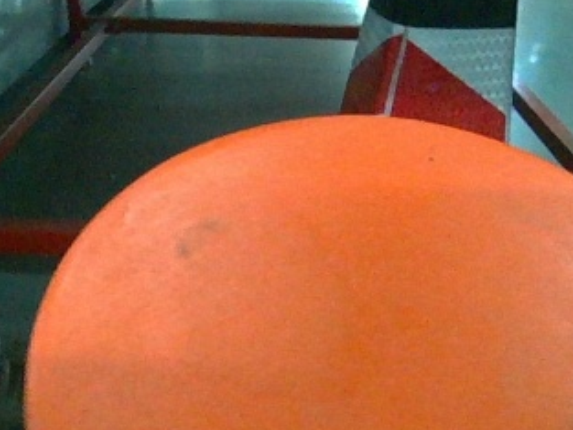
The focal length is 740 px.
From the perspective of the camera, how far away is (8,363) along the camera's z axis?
874 millimetres

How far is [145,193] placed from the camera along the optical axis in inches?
3.18

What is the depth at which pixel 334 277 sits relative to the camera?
8.0 centimetres

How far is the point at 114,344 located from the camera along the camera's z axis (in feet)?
0.247

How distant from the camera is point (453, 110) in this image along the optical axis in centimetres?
65.6

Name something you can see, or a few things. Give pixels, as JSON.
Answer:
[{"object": "capacitor", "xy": [410, 410]}]

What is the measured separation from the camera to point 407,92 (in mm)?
641

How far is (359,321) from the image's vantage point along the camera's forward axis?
0.078 metres

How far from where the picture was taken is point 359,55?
0.711m
